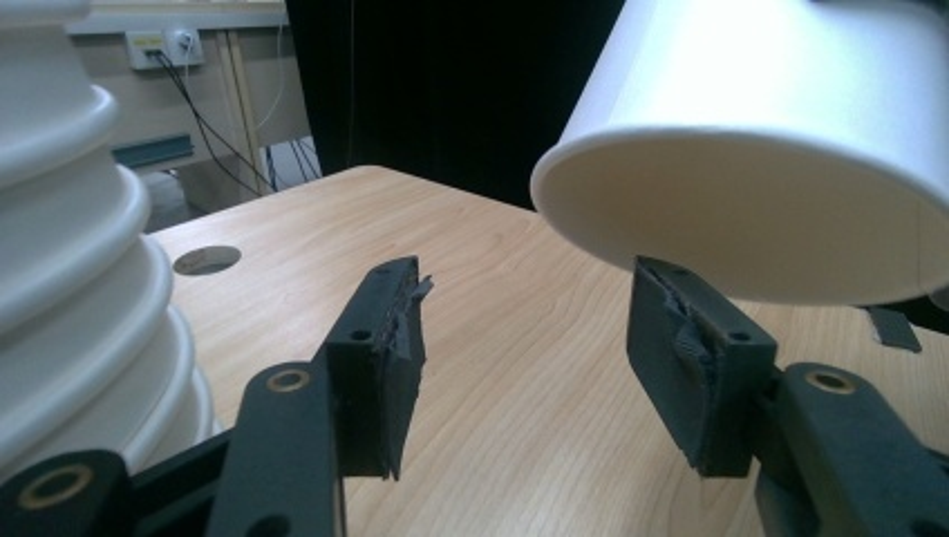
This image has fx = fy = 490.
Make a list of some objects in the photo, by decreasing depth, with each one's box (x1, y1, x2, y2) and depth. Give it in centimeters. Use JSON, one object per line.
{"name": "black curtain", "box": [286, 0, 622, 208], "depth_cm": 127.2}
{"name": "white power socket", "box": [125, 29, 204, 69], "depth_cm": 127.1}

